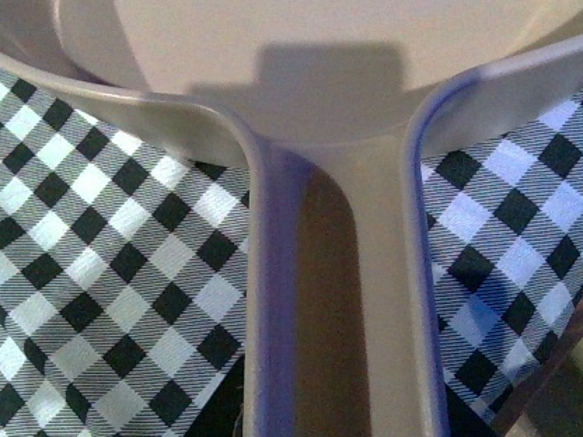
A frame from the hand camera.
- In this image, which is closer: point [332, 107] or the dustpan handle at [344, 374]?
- The dustpan handle at [344, 374].
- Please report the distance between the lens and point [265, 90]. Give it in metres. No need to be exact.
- About 0.17 metres.
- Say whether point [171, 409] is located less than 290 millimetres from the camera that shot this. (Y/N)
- Y.
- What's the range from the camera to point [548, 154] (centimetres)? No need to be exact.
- About 16 centimetres.
